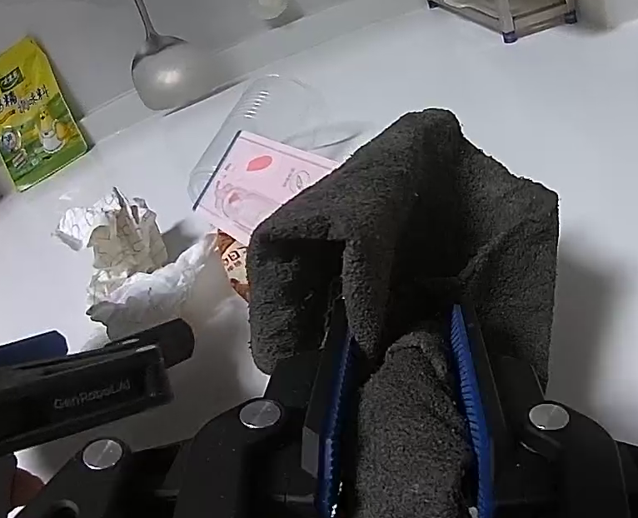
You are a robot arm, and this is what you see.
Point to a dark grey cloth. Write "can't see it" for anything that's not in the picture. [408, 216]
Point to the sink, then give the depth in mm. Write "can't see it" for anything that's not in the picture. can't see it
